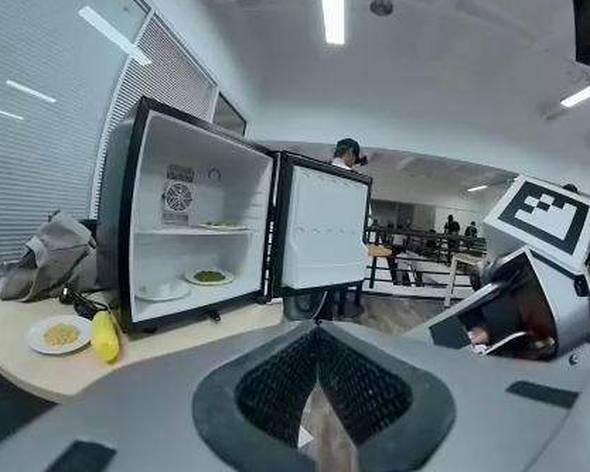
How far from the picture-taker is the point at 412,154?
8.649 ft

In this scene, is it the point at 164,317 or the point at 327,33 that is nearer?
the point at 164,317

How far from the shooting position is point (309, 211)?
0.69m

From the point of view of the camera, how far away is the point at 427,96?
234.3 cm

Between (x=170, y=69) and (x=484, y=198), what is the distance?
19.530 ft

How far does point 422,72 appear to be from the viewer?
2.26m

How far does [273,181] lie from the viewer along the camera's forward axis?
0.65 metres

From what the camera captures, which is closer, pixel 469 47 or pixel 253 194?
pixel 253 194

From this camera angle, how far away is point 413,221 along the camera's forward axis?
430.4cm

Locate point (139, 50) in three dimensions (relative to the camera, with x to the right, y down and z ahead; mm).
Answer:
(-1181, -1308, 1039)

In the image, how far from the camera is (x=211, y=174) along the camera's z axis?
0.70m

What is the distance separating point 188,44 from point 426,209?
16.281ft

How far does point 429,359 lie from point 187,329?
53.6 centimetres

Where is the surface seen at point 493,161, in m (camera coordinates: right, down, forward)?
(2.970, -1.056, 2.322)

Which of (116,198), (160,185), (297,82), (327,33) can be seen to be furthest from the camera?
(297,82)

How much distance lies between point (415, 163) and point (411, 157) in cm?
165.8

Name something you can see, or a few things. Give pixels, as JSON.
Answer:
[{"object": "plate", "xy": [61, 335]}]

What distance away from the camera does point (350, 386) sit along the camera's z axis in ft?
0.27
